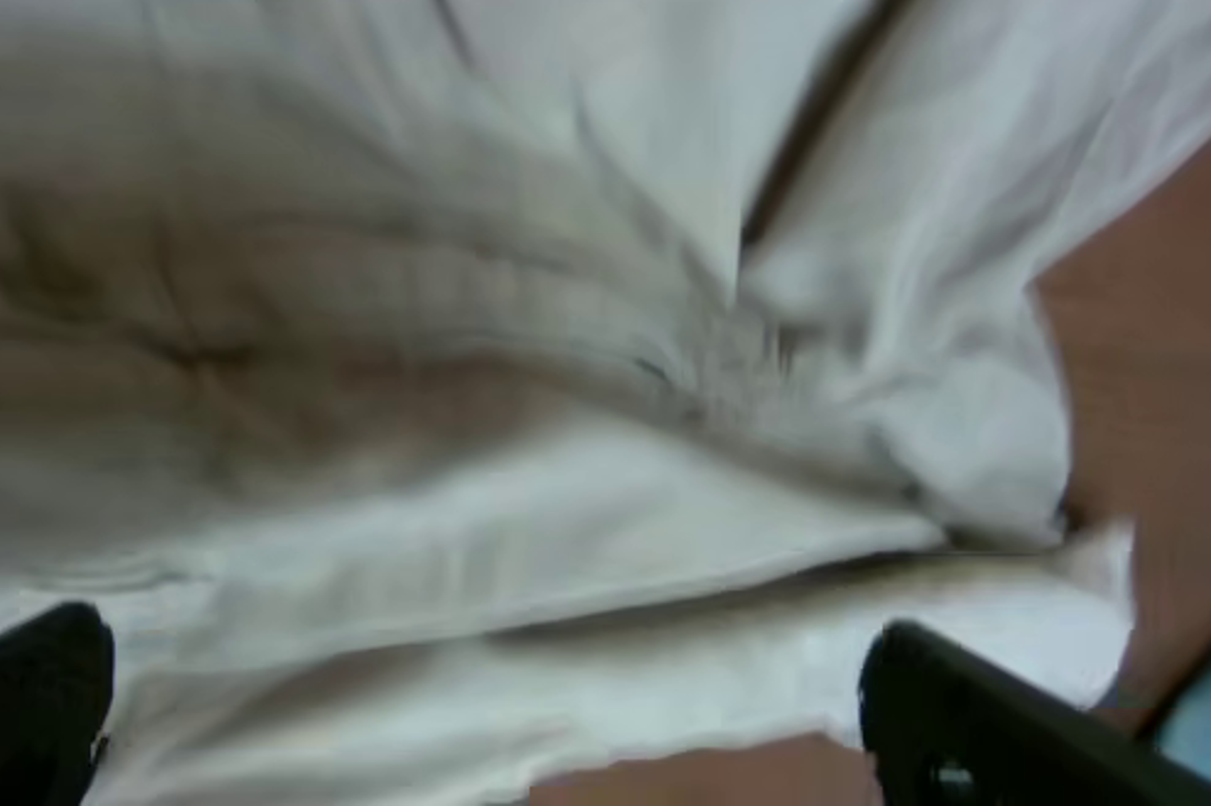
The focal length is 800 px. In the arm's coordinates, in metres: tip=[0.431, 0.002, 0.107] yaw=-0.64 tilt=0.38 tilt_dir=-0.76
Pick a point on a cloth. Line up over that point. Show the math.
Cloth: at (312, 373)
Going straight down, the gripper lands at: (308, 290)
Error right in the picture ≈ -0.002 m
Error up in the picture ≈ -0.023 m
Picture right, in the arm's axes = (cos(yaw), sin(yaw)) = (cos(-0.64), sin(-0.64)) = (0.802, -0.597)
Picture up, in the arm's axes = (-sin(yaw), cos(yaw)) = (0.597, 0.802)
Move = error right * picture right + error up * picture up = -0.002 * (0.802, -0.597) + (-0.023) * (0.597, 0.802) = (-0.015, -0.017) m
Goal = tip + move = (0.431, 0.002) + (-0.015, -0.017) = (0.416, -0.015) m
Distance to move = sqrt((-0.015)^2 + (-0.017)^2) = 0.023 m
Lined up before the move (within 0.02 m)? 0.023 >= 0.02, so no
